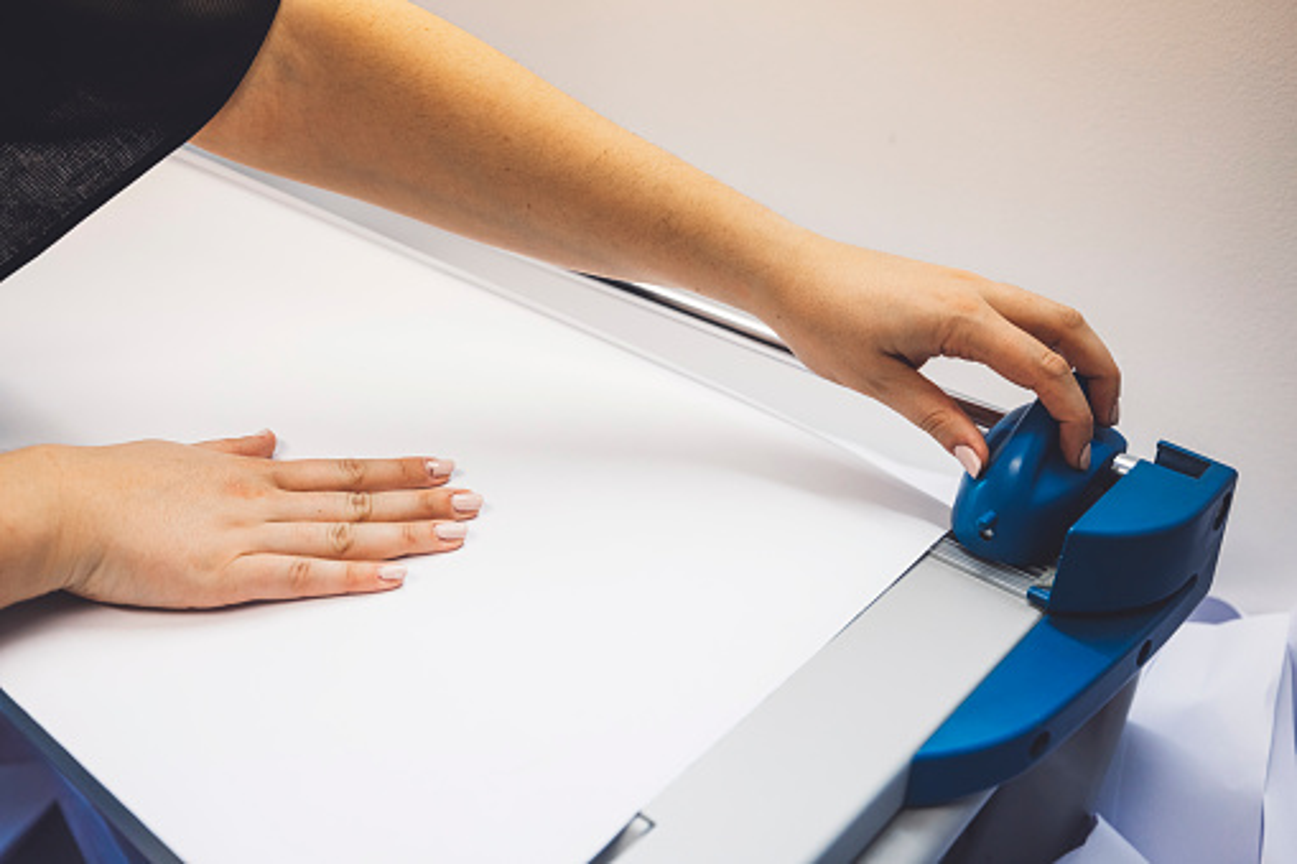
From the camera, how far is the blue plastic grip?
Options: 0.663m | 1.057m | 0.416m
0.663m

depth of the spot at pixel (1257, 511)
Options: 0.179m | 0.826m | 0.298m | 0.496m
0.826m

Say the depth of the spot at pixel (793, 47).
Options: 0.919m | 0.581m | 0.233m | 0.368m
0.919m

Camera-to-spot at pixel (702, 225) range?
Options: 0.720m | 0.341m
0.720m

camera to the spot at pixel (1198, 90) distance pls
Options: 0.771m | 0.486m
0.771m

What's the distance between the blue plastic grip at (1030, 490) and the spot at pixel (1257, 511)?
Options: 0.439m | 0.229m | 0.120m | 0.840m
0.229m

